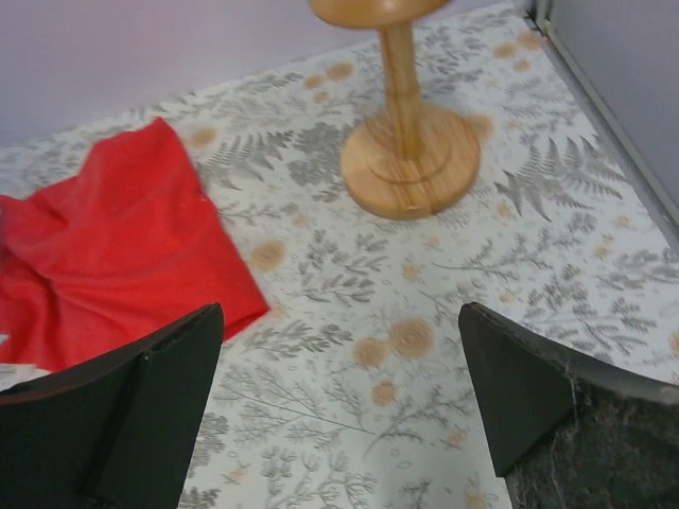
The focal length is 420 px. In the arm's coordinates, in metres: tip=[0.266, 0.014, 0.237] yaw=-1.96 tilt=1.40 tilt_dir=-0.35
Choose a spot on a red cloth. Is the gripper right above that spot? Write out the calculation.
Red cloth: pixel (117, 249)
Where the gripper would land: (405, 417)
Error right in the picture ≈ -0.314 m
Error up in the picture ≈ 0.189 m
Picture right, in the arm's axes = (cos(yaw), sin(yaw)) = (cos(-1.96), sin(-1.96)) = (-0.379, -0.925)
Picture up, in the arm's axes = (-sin(yaw), cos(yaw)) = (0.925, -0.379)
Move = error right · picture right + error up · picture up = -0.314 · (-0.379, -0.925) + 0.189 · (0.925, -0.379) = (0.294, 0.219) m
Goal = tip + move = (0.266, 0.014) + (0.294, 0.219) = (0.560, 0.233) m
Distance to move = √(0.294² + 0.219²) = 0.367 m
Lined up (within 0.02 m)? 0.367 ≥ 0.02, so no
